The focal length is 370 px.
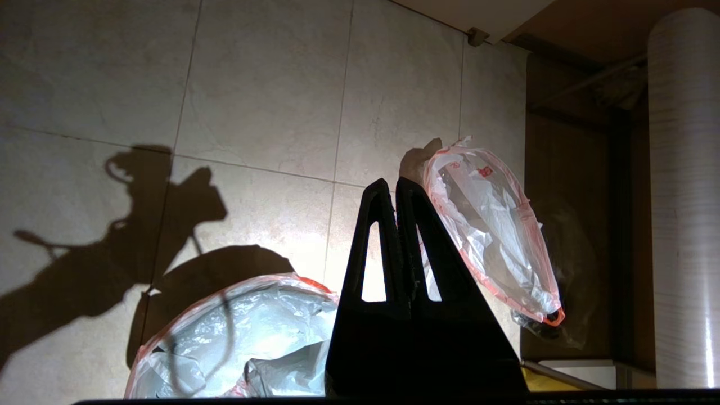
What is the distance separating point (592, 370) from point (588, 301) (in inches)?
9.23

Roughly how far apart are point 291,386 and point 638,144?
114.6cm

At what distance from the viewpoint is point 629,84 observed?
1.033 metres

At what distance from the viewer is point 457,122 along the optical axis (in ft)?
3.037

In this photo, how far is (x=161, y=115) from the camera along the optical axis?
2.221 feet

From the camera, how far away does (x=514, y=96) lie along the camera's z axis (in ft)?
3.315

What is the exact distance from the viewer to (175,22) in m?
0.714

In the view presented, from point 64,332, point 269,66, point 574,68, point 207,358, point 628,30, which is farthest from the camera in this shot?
point 574,68

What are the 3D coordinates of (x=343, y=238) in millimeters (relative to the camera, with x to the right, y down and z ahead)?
(-31, 71, 769)

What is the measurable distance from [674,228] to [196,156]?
81.8cm

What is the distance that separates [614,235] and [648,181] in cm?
17.4

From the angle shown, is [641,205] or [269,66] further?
[641,205]

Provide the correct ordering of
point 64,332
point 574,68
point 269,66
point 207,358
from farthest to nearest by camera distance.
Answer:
point 574,68
point 269,66
point 64,332
point 207,358

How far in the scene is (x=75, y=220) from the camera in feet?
1.981

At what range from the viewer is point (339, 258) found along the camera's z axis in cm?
76.2

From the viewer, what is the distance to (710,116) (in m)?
0.576

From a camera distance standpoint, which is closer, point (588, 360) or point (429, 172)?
point (429, 172)

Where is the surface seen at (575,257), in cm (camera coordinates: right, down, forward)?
(53.6, 13.0, 89.3)

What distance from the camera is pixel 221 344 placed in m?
0.432

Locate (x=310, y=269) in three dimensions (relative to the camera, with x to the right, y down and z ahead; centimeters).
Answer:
(-9.6, 13.0, 73.5)

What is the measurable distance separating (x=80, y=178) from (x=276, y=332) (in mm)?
450

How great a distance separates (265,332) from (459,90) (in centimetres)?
77.2
